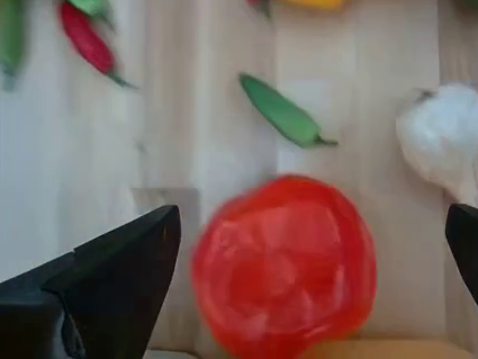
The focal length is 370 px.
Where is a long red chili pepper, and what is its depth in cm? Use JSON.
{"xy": [90, 45], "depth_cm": 20.4}
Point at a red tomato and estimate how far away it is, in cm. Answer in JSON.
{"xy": [285, 265], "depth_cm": 14.4}
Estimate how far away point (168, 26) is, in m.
0.211
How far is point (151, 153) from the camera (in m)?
0.209
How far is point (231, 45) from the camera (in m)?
0.206
